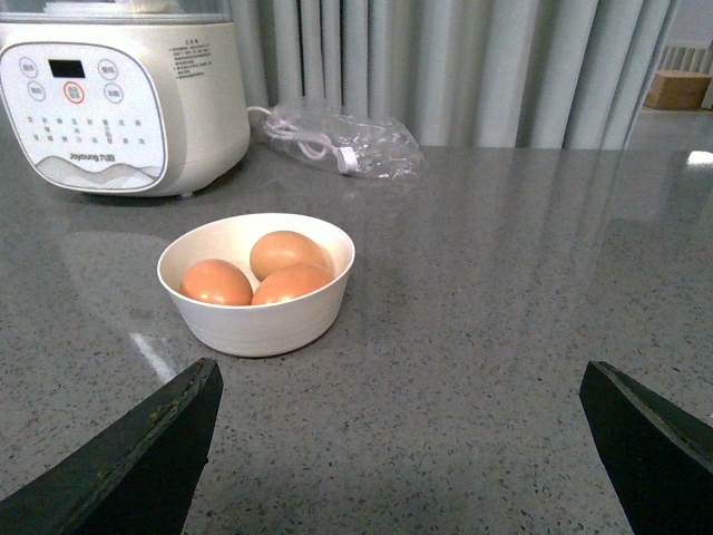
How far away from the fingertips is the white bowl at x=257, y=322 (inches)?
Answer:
5.7
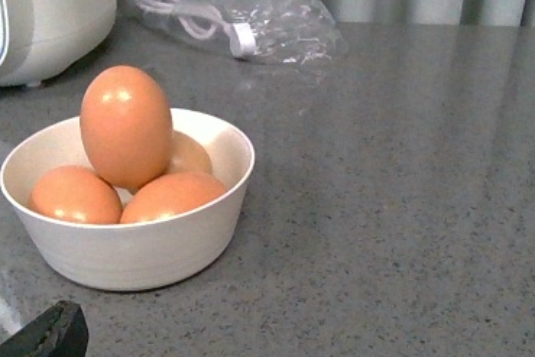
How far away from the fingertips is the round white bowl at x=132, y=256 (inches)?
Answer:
6.0
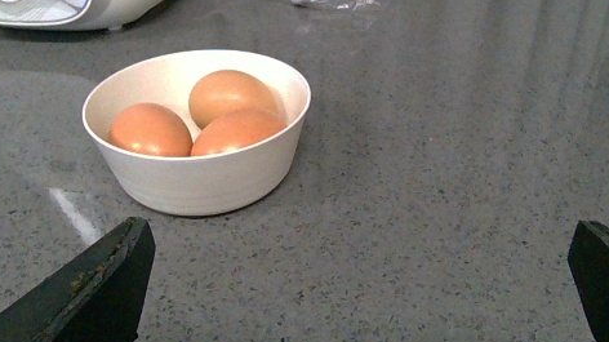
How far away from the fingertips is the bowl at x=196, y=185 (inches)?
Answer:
5.9
